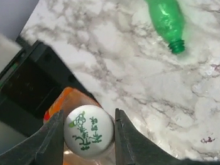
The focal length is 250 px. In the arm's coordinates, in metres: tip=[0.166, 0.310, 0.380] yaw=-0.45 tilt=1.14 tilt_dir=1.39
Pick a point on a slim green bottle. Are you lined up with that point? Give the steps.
Slim green bottle: pixel (165, 12)
Going straight down, the gripper lands at: (91, 116)
Offset right in the image ≈ -0.033 m, after correcting for the viewing angle (in raw pixels, the point is right of the landing spot)
Offset up in the image ≈ 0.213 m
Image right, in the arm's axes = (cos(yaw), sin(yaw)) = (cos(-0.45), sin(-0.45)) = (0.900, -0.435)
Image up, in the arm's axes = (-sin(yaw), cos(yaw)) = (0.435, 0.900)
Move = offset right × image right + offset up × image up = -0.033 × (0.900, -0.435) + 0.213 × (0.435, 0.900) = (0.063, 0.206) m
New position = tip + move = (0.166, 0.310) + (0.063, 0.206) = (0.229, 0.516) m
Length of the move = √(0.063² + 0.206²) = 0.215 m
Lined up (within 0.02 m)? 0.215 ≥ 0.02, so no
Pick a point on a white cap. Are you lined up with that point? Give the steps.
White cap: pixel (88, 130)
Going straight down, the gripper lands at: (91, 116)
Offset right in the image ≈ 0.006 m
Offset up in the image ≈ -0.008 m
Image right, in the arm's axes = (cos(yaw), sin(yaw)) = (cos(-0.45), sin(-0.45)) = (0.900, -0.435)
Image up, in the arm's axes = (-sin(yaw), cos(yaw)) = (0.435, 0.900)
Move = offset right × image right + offset up × image up = 0.006 × (0.900, -0.435) + (-0.008) × (0.435, 0.900) = (0.002, -0.010) m
New position = tip + move = (0.166, 0.310) + (0.002, -0.010) = (0.168, 0.300) m
Length of the move = √(0.002² + (-0.010)²) = 0.010 m
Lined up (within 0.02 m)? 0.010 < 0.02, so yes
